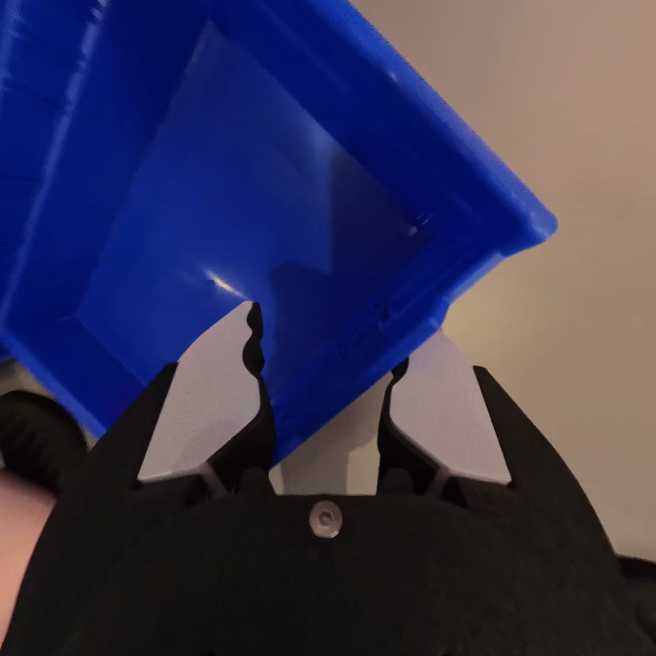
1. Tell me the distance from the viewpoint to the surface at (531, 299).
Approx. 159 millimetres.
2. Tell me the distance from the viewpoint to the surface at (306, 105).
Approx. 156 millimetres.
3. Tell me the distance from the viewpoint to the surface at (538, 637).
Approx. 37 millimetres.
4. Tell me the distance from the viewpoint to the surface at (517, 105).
Approx. 138 millimetres.
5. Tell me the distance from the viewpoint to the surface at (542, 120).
Approx. 137 millimetres.
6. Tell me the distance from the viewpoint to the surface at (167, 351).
Approx. 241 millimetres.
